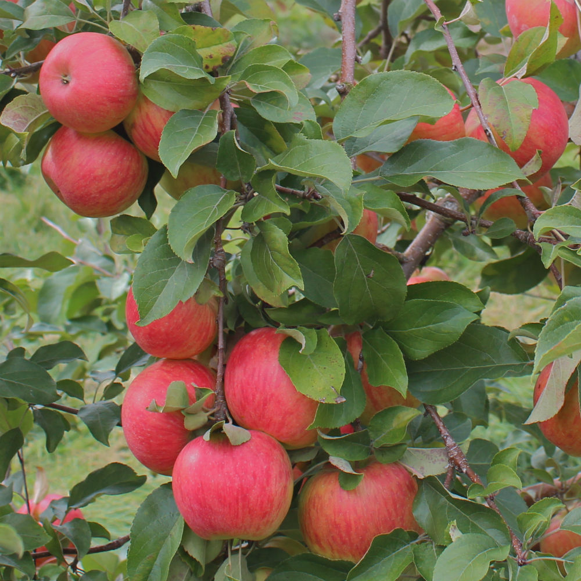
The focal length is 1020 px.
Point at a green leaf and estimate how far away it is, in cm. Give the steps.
Position in the image: (451, 164)
Edge pixels: (385, 162), (517, 166)
Size in pixels = √((517 - 385)² + (166 - 162)²) = 132 px
Actual size ≈ 8.5 cm
Depth = focal length · actual size / size in pixels = 1020 · 8.5 / 132 = 65.7 cm
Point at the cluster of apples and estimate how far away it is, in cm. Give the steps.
Position in the image: (261, 459)
Edge pixels: (126, 313), (372, 536)
Size in pixels = √((372 - 126)² + (536 - 313)²) = 332 px
Actual size ≈ 21.1 cm
Depth = focal length · actual size / size in pixels = 1020 · 21.1 / 332 = 64.8 cm
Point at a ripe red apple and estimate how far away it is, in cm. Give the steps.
Position in the image: (233, 487)
Edge pixels: (172, 487), (291, 486)
Size in pixels = √((291 - 172)² + (487 - 486)²) = 119 px
Actual size ≈ 7.3 cm
Depth = focal length · actual size / size in pixels = 1020 · 7.3 / 119 = 62.6 cm
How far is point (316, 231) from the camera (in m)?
0.72
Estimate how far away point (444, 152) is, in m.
0.66
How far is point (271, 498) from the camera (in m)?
0.62
